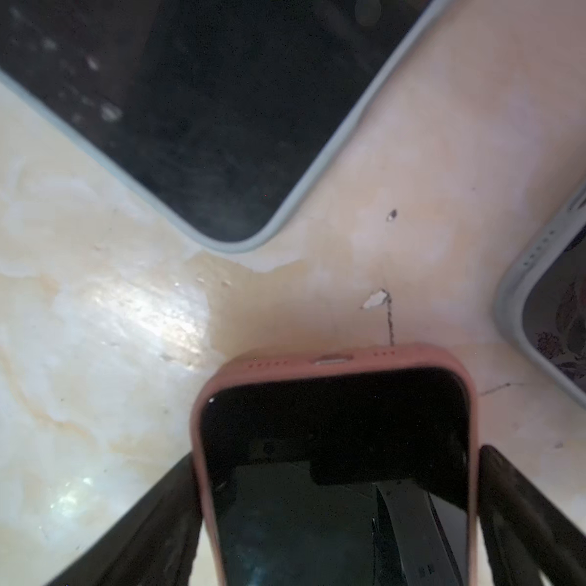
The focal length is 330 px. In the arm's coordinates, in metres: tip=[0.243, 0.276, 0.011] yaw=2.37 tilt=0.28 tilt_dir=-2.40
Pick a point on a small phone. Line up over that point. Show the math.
Small phone: at (340, 470)
Spot straight below the gripper: (334, 465)
Offset right in the picture ≈ 0.001 m
Offset up in the picture ≈ 0.006 m
Picture right, in the arm's axes = (cos(yaw), sin(yaw)) = (cos(2.37), sin(2.37)) = (-0.717, 0.697)
Picture up, in the arm's axes = (-sin(yaw), cos(yaw)) = (-0.697, -0.717)
Move = offset right · picture right + offset up · picture up = 0.001 · (-0.717, 0.697) + 0.006 · (-0.697, -0.717) = (-0.005, -0.004) m
Goal = tip + move = (0.243, 0.276) + (-0.005, -0.004) = (0.238, 0.272) m
Length of the move = √((-0.005)² + (-0.004)²) = 0.006 m
Lined up to begin with (within 0.02 m)? 0.006 < 0.02, so yes
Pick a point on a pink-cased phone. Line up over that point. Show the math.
Pink-cased phone: at (379, 359)
Spot straight below the gripper: (334, 465)
Offset right in the picture ≈ 0.011 m
Offset up in the picture ≈ 0.033 m
Picture right, in the arm's axes = (cos(yaw), sin(yaw)) = (cos(2.37), sin(2.37)) = (-0.717, 0.697)
Picture up, in the arm's axes = (-sin(yaw), cos(yaw)) = (-0.697, -0.717)
Move = offset right · picture right + offset up · picture up = 0.011 · (-0.717, 0.697) + 0.033 · (-0.697, -0.717) = (-0.031, -0.016) m
Goal = tip + move = (0.243, 0.276) + (-0.031, -0.016) = (0.212, 0.260) m
Length of the move = √((-0.031)² + (-0.016)²) = 0.035 m
Lined up to begin with (within 0.02 m)? 0.035 ≥ 0.02, so no
